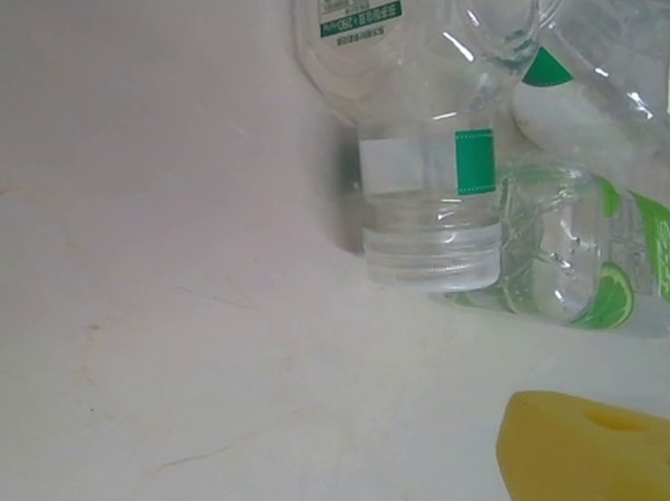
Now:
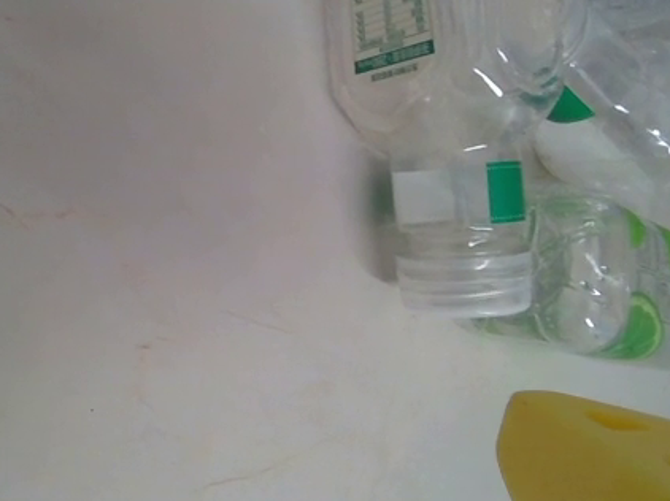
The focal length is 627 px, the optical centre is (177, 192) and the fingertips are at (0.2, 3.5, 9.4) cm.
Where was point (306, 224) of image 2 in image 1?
[268, 195]
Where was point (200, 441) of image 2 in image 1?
[155, 421]
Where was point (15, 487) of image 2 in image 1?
out of view
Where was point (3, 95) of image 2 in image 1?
out of view
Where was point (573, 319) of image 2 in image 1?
[543, 291]
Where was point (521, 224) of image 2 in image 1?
[492, 194]
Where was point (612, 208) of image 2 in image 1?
[585, 176]
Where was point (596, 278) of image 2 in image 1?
[566, 249]
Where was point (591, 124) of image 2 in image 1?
[570, 87]
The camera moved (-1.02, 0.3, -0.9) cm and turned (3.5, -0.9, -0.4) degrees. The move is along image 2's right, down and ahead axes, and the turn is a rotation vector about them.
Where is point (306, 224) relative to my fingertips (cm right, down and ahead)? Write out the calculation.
Match in image 1: (268, 195)
Lens distortion: small
Corrected for the turn = (268, 195) rotated by (-3.5, 0.9, 0.4) degrees = (278, 234)
Disparity in x = 278 - 306 = -28 px
Pixels from centre = 278 - 177 = 101 px
Depth = (focal length * move right - pixels from centre * move ahead) / disparity = (627 * (-1.02) - 101 * (-0.9)) / (-28) = (-639.54 - (-90.9)) / (-28) = -548.64 / (-28) = 19.6 cm
Right of the camera = (x - centre x) * depth / focal length = (306 - 177) * 19.6 / 627 = 4.0 cm
Down from the camera = (y - centre y) * depth / focal length = (224 - 192) * 19.6 / 627 = 1.0 cm
Offset = (right, down, depth) - fingertips = (4.0, 1.0, 19.6) - (0.2, 3.5, 9.4) = (3.8, -2.5, 10.2) cm
Would closing now pinch that exact spot? no
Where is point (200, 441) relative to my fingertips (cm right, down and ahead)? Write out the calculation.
Match in image 1: (155, 421)
Lens distortion: small
Corrected for the turn = (155, 421) rotated by (-3.5, 0.9, 0.4) degrees = (163, 465)
Disparity in x = 163 - 200 = -37 px
Pixels from centre = 163 - 177 = -14 px
Depth = (focal length * move right - pixels from centre * move ahead) / disparity = (627 * (-1.02) - (-14) * (-0.9)) / (-37) = (-639.54 - 12.6) / (-37) = -652.14 / (-37) = 17.6 cm
Right of the camera = (x - centre x) * depth / focal length = (200 - 177) * 17.6 / 627 = 0.6 cm
Down from the camera = (y - centre y) * depth / focal length = (441 - 192) * 17.6 / 627 = 7.0 cm
Offset = (right, down, depth) - fingertips = (0.6, 7.0, 17.6) - (0.2, 3.5, 9.4) = (0.4, 3.5, 8.2) cm
Would closing now pinch that exact spot? no
